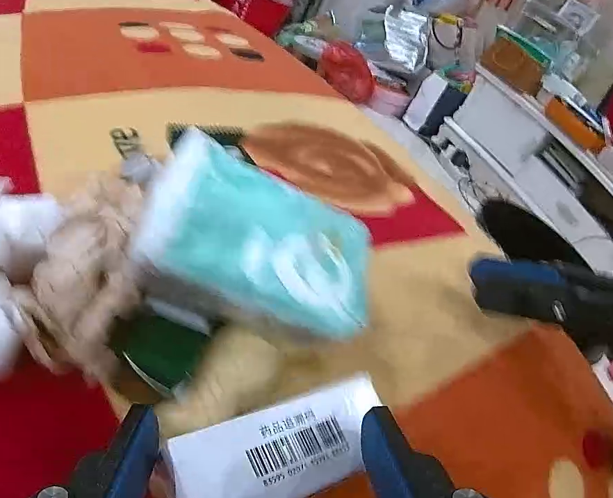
From this vantage point, how far off is the surface at x=403, y=62 (feet)?

6.5

From the camera, how far is the surface at x=545, y=71 (feet)?

5.0

what is distance of the surface at x=457, y=389 to the camera
(Unit: feet)

0.6

Distance, the surface at x=358, y=255 to the surface at x=457, y=389 (feet)?

0.3

Of the surface at x=358, y=255 and the surface at x=406, y=65, which lies nearer to the camera?

surface at x=358, y=255

Quick one: depth of the surface at x=424, y=314 (feet)?

0.7

